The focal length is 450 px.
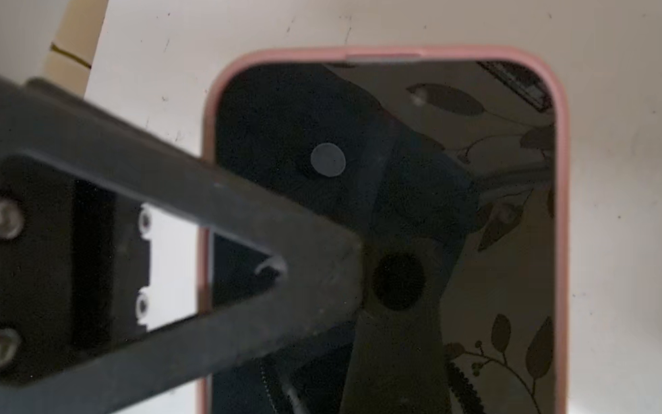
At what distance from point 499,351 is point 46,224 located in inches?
3.50

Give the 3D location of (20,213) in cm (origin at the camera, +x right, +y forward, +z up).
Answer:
(-5.3, 8.5, -0.2)

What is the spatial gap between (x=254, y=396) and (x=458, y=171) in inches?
2.36

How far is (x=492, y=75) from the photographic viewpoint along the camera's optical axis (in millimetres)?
93

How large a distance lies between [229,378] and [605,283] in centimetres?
14.9

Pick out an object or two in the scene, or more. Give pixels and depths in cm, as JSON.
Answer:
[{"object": "phone", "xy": [410, 368], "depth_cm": 8.7}]

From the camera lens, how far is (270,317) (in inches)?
3.32

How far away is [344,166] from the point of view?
96mm

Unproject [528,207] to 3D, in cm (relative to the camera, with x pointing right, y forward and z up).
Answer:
(4.0, 8.8, 0.0)

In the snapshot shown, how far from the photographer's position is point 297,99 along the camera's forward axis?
9.9cm

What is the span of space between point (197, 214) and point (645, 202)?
16.4 centimetres

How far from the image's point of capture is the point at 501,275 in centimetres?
8.7

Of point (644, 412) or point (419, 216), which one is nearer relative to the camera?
point (419, 216)

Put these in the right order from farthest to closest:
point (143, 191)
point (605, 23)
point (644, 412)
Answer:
point (605, 23)
point (644, 412)
point (143, 191)

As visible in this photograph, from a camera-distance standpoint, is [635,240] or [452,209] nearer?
[452,209]

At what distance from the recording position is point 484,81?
0.093 m

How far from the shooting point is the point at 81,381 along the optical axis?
0.260ft

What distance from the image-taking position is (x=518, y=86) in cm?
9.1
